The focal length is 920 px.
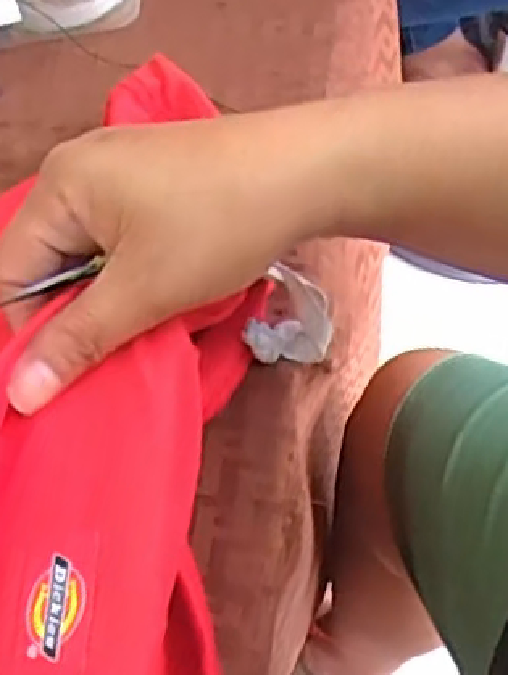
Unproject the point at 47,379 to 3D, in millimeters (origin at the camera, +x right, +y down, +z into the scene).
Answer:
(-63, 13, 279)

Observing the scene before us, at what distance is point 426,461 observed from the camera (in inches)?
20.58

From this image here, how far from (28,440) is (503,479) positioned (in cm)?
29.8

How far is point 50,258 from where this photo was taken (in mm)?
288

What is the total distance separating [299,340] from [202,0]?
226mm

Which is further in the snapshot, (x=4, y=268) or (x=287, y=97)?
(x=287, y=97)

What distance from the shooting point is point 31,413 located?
27.8 cm

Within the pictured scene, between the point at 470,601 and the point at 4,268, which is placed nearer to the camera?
the point at 4,268

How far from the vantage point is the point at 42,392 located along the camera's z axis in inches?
11.00

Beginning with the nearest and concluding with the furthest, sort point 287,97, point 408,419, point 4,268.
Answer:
point 4,268 → point 287,97 → point 408,419

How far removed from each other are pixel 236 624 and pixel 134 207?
0.14m

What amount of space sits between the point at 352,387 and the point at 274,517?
15.37 inches

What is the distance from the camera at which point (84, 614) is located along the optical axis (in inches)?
9.19

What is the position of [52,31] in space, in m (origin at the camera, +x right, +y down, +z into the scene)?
(-0.101, -0.152, 0.466)

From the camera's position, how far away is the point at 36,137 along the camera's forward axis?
43.3cm

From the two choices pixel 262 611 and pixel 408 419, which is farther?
pixel 408 419

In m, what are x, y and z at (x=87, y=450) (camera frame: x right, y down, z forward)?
(-0.048, 0.033, 0.265)

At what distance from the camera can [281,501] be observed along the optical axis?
1.084ft

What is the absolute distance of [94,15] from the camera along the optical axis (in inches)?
18.71

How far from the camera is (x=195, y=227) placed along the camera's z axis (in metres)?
0.27

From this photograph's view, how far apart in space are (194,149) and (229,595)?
0.15 meters

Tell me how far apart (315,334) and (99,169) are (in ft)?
0.38

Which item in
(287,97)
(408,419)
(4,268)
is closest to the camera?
(4,268)
